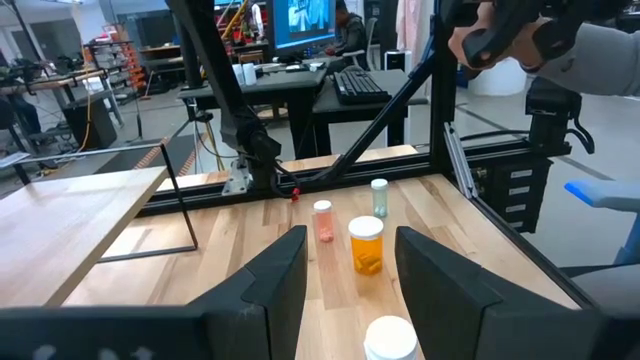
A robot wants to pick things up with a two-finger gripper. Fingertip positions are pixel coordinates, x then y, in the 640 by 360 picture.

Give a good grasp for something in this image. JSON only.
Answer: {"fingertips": [[342, 245], [391, 243]]}

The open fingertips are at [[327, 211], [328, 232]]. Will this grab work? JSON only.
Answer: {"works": true}

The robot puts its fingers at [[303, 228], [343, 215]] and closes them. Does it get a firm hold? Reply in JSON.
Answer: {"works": true}

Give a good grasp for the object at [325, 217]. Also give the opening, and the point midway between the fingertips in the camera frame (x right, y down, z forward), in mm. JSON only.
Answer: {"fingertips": [[310, 228], [336, 215]], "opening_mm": 48, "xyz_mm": [1, 60, 497]}

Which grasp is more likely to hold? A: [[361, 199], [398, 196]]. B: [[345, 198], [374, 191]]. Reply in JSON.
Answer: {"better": "A", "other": "slips"}

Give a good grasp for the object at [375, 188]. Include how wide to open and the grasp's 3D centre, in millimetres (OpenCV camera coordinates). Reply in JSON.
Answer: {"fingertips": [[359, 200], [401, 199]], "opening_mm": 68, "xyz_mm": [95, 28, 539]}

